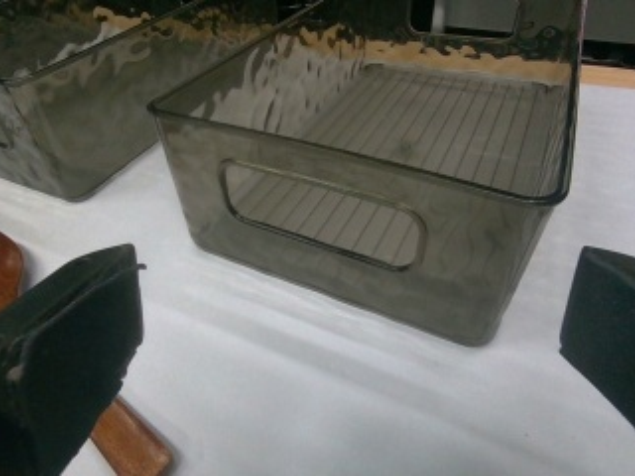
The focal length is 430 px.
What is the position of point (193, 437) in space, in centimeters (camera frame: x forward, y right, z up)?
(15.1, -4.4, -7.1)

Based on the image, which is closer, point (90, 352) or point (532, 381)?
point (90, 352)

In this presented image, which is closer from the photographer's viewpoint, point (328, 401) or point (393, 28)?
point (328, 401)

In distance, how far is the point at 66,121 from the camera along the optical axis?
0.232m

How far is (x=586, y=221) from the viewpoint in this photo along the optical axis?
0.744 feet

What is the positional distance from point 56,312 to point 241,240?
13.7cm

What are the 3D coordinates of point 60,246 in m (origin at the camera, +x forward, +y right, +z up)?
(0.227, -0.138, -0.005)

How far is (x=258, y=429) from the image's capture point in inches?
6.00

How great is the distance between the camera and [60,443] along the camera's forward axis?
2.37 inches

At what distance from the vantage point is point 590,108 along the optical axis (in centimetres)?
31.5

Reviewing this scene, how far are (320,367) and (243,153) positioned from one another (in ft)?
0.288

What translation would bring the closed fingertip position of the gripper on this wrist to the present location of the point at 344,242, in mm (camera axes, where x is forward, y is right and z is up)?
(105, 7, 4)

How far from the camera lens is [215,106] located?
0.691 feet

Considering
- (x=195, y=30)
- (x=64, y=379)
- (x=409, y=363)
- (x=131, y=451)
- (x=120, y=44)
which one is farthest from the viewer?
(x=195, y=30)

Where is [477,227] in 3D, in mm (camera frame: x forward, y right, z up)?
(136, 50, 3)

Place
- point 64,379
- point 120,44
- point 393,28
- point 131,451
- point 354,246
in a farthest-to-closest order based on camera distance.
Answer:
1. point 393,28
2. point 120,44
3. point 354,246
4. point 131,451
5. point 64,379

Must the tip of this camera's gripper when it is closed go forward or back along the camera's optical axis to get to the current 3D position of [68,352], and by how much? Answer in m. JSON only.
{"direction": "back", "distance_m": 0.051}

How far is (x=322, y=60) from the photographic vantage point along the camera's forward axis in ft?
0.992

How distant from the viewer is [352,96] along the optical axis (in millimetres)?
338

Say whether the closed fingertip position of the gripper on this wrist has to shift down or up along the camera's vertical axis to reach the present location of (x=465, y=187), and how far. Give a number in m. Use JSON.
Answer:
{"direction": "up", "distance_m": 0.021}

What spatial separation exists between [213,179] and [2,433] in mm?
133

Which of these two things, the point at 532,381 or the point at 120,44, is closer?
the point at 532,381

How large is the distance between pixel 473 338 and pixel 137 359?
0.135m

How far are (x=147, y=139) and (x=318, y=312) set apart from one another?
7.17 inches

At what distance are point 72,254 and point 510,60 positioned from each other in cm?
34.1

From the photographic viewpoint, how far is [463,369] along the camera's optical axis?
0.544 feet

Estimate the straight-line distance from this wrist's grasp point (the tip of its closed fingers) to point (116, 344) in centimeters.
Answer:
5.8
